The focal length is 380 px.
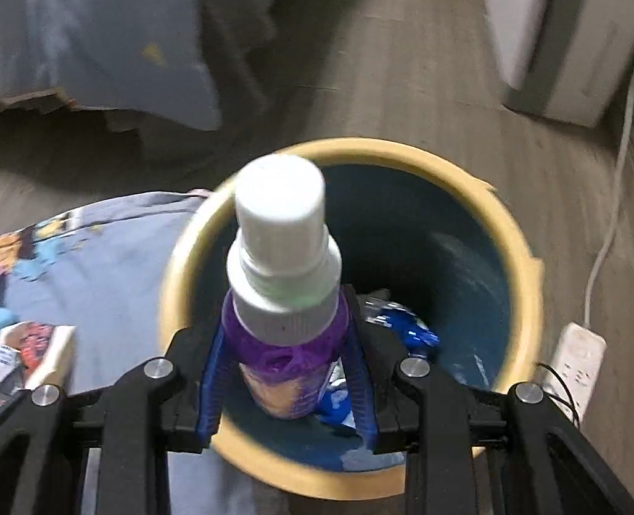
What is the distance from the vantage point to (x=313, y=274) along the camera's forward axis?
7.6cm

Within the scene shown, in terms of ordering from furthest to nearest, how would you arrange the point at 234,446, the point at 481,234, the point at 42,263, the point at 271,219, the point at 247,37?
the point at 247,37 → the point at 42,263 → the point at 481,234 → the point at 234,446 → the point at 271,219

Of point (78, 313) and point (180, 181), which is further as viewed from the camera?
point (180, 181)

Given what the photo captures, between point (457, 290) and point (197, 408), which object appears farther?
point (457, 290)

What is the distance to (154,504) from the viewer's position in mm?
46

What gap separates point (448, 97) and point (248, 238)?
0.72 meters

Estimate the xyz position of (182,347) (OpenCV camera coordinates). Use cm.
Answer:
(-3.2, 2.3, 8.7)

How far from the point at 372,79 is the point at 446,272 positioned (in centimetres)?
51.3

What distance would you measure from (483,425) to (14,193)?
93.8 centimetres

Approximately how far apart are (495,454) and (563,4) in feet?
2.15

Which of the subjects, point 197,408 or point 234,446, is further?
point 234,446

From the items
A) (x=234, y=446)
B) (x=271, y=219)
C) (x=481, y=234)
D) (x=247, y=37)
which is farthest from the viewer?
(x=247, y=37)

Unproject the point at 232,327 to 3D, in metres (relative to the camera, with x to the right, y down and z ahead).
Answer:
(-0.021, 0.018, 0.094)

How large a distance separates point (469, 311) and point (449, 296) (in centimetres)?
4.1

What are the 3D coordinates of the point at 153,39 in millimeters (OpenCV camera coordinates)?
(-182, -242, 346)

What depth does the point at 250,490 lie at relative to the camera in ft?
0.81

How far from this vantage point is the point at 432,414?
6.8 centimetres

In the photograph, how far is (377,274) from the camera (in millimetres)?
435

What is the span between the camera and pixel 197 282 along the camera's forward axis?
0.26 meters

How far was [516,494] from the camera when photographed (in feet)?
0.18

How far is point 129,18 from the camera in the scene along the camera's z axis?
0.33 m

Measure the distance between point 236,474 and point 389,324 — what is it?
21.7 centimetres

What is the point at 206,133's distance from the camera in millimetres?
582
